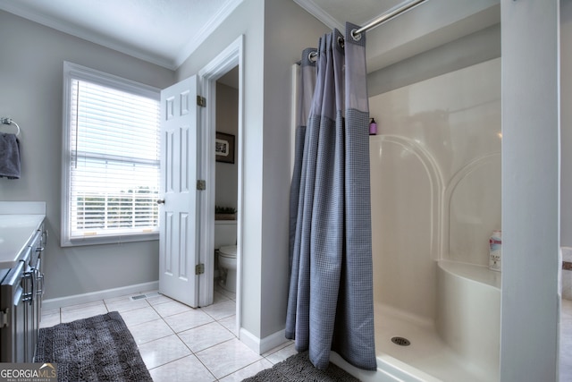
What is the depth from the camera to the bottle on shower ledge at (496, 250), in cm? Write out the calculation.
Opposite edges: (495, 230), (495, 270)
Physical size across the line of sight ≈ 24.2 cm
Size in pixels = 270 - 230 = 40 px
Focal length ≈ 250 px
Depth = focal length × physical size / size in pixels = 250 × 24.2 / 40 = 151.2 cm
